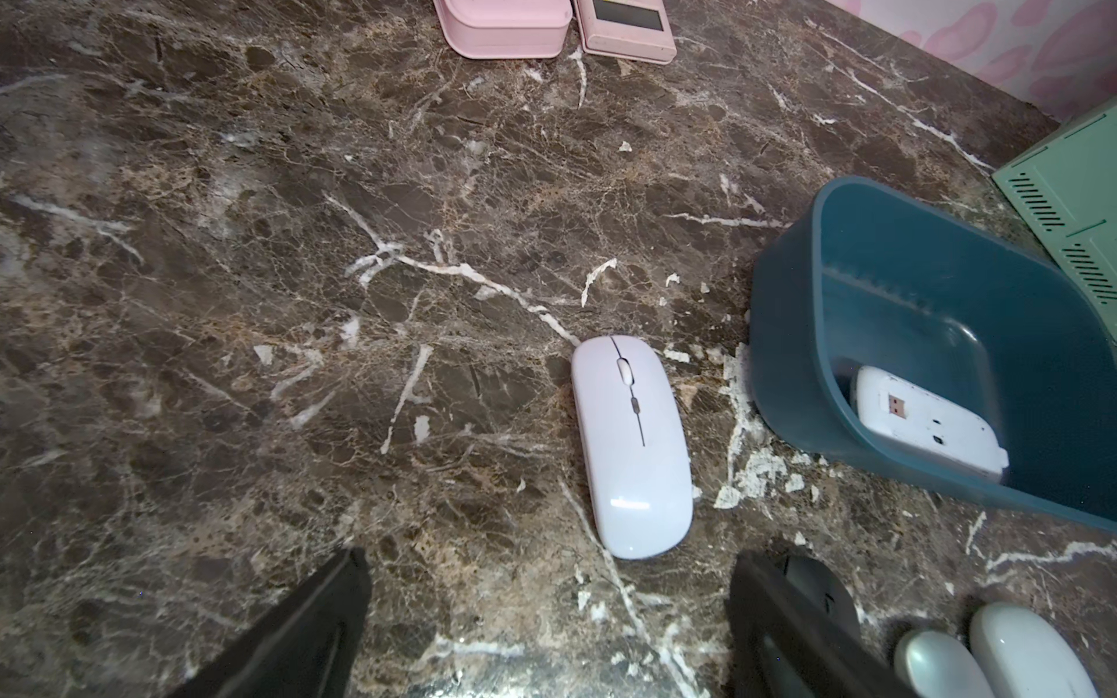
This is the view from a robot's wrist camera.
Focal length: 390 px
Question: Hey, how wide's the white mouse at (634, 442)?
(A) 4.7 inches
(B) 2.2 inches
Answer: B

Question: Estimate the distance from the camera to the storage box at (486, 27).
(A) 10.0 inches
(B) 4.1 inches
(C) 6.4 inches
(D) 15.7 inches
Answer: A

